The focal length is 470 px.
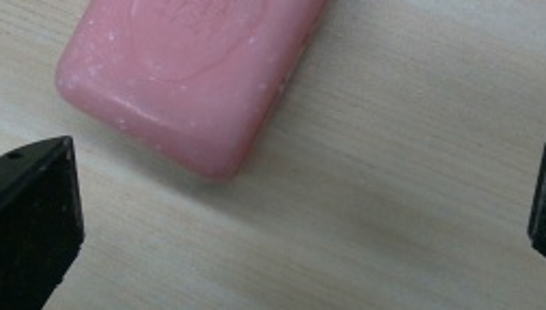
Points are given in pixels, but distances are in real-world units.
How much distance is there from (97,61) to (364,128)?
7.6 cm

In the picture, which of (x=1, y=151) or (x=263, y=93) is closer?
(x=263, y=93)

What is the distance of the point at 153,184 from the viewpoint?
143mm

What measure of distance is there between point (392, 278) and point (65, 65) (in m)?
0.108

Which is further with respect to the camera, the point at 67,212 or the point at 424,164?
the point at 424,164

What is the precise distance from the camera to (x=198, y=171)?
115 mm

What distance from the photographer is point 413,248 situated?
0.140 m

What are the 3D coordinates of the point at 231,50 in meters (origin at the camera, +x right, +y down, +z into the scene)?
(-0.010, -0.025, 0.110)

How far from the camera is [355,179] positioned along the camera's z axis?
0.459ft

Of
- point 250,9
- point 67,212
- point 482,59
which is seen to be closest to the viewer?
point 67,212

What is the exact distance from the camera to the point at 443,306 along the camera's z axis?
0.460 ft

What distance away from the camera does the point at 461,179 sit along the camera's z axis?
0.139 meters

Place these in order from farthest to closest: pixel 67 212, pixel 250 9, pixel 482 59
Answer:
pixel 482 59 > pixel 250 9 > pixel 67 212

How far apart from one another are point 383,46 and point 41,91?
10.6cm

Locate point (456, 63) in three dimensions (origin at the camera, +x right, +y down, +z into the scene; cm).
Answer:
(5.4, -2.7, 13.7)

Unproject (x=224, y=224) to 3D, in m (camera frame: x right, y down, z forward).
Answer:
(-0.015, 0.021, 0.142)

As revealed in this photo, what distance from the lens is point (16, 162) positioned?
0.256 ft

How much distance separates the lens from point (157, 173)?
0.469 feet

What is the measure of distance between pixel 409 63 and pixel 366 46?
0.014m

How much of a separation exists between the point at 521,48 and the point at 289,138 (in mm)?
73

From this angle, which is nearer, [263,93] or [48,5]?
[263,93]

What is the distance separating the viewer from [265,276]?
0.142 m
